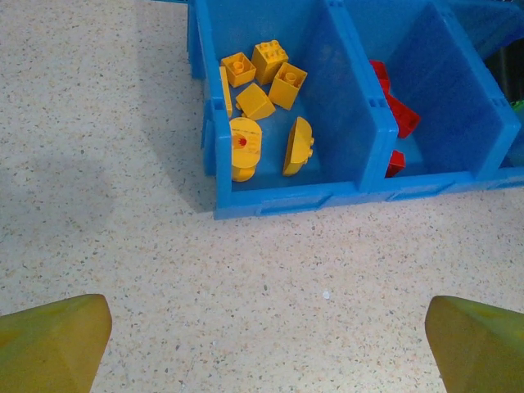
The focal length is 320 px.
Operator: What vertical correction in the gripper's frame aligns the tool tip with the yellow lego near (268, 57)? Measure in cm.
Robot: 4.7 cm up.
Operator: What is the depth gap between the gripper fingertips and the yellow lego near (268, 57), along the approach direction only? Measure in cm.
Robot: 35.1 cm.
